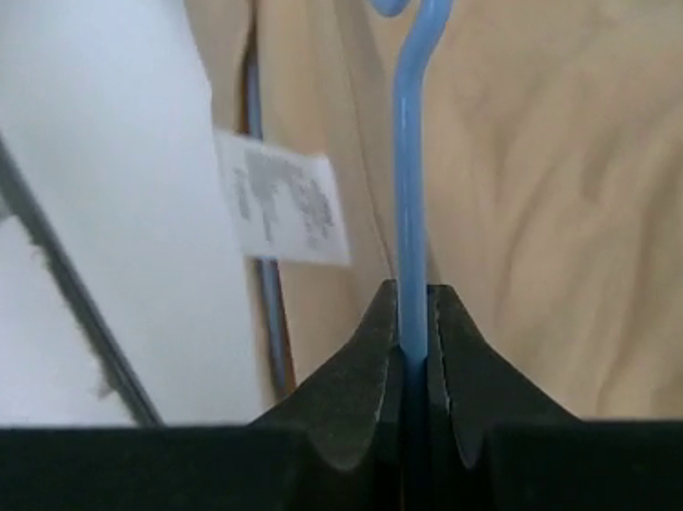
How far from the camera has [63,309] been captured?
1.448 feet

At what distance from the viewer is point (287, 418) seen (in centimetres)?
8.3

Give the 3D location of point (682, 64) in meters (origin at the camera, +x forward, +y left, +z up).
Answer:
(0.343, -0.174, 0.097)

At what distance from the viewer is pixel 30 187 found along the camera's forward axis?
0.467 m

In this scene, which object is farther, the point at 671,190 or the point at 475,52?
the point at 475,52

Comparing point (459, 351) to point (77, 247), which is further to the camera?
point (77, 247)

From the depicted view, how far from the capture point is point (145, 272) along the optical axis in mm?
435

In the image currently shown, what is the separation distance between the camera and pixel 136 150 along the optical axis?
44.8 centimetres

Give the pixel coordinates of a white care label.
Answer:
(280, 201)

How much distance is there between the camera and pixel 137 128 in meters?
0.449

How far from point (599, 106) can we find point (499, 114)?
52mm

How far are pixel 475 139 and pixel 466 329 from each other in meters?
0.263

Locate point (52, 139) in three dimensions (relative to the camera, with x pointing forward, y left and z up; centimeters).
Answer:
(46.7, 17.9, 7.3)

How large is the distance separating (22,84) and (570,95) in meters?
0.345

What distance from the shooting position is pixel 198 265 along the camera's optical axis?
42.6 centimetres

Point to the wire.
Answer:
(408, 110)

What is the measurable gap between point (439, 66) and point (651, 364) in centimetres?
18.5

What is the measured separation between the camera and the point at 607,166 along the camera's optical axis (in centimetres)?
34.4

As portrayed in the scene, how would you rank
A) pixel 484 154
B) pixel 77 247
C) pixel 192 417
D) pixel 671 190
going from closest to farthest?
pixel 671 190
pixel 484 154
pixel 192 417
pixel 77 247
